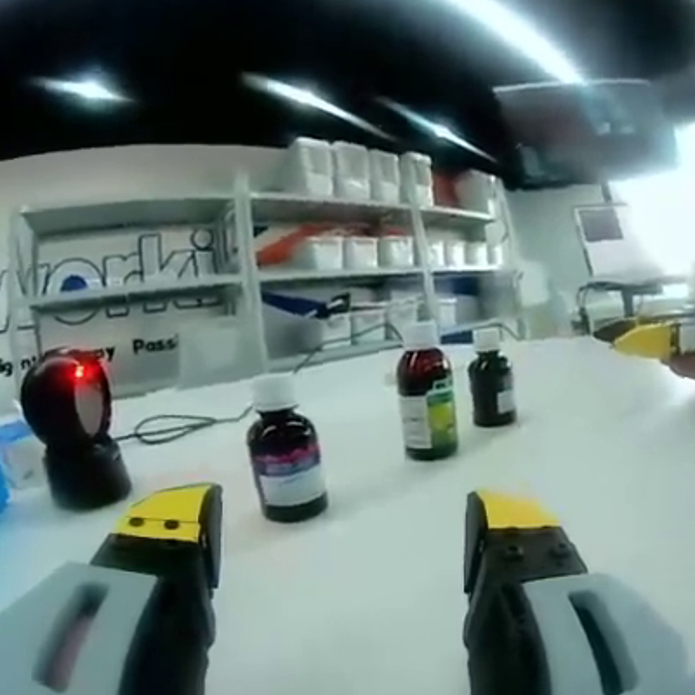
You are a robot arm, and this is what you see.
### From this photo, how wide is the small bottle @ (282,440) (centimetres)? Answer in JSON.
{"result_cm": 4.3}

